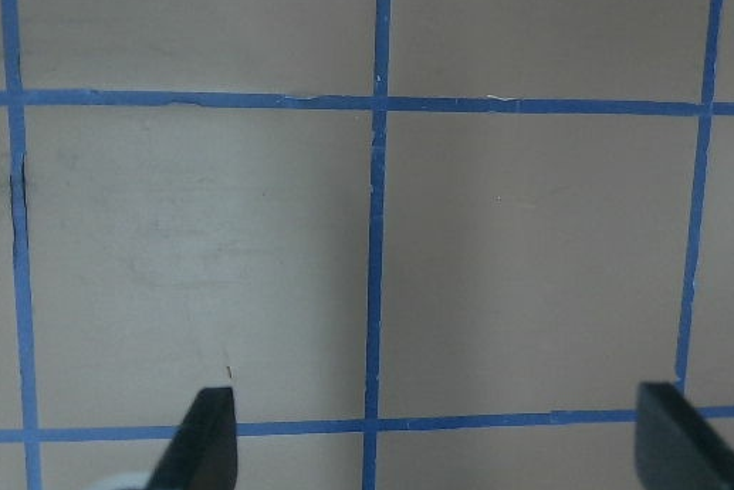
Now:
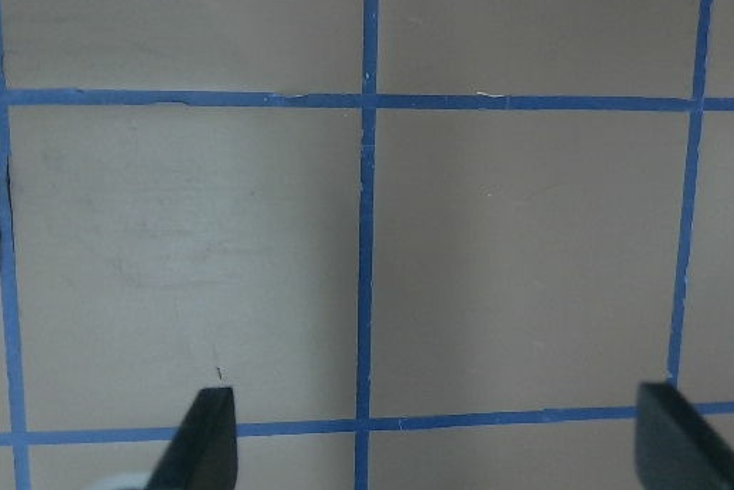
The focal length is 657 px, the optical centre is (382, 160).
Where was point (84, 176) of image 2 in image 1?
[98, 176]
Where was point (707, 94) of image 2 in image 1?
[716, 98]
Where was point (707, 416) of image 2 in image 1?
[712, 419]
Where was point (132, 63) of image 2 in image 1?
[147, 64]
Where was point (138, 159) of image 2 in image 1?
[151, 159]
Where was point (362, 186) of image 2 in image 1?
[373, 188]
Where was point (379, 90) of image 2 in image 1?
[390, 92]
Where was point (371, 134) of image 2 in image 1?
[382, 136]
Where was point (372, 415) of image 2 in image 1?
[380, 415]
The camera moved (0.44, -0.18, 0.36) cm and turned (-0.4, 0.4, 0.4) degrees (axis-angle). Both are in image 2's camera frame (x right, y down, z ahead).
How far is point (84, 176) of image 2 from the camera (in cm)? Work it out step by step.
Same point in image 1: (98, 176)
Lens distortion: small
With the camera's turn undone = (98, 176) rotated by (0.4, -0.4, -0.4) degrees = (93, 173)
Shift in x = 93 − 84 = 9 px, too small to triangulate
Depth ≈ 43.9 cm
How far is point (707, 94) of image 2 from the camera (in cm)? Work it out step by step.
Same point in image 1: (716, 98)
Lens distortion: small
With the camera's turn undone = (716, 98) rotated by (0.4, -0.4, -0.4) degrees = (710, 91)
Shift in x = 710 − 707 = 3 px, too small to triangulate
Depth ≈ 48.0 cm
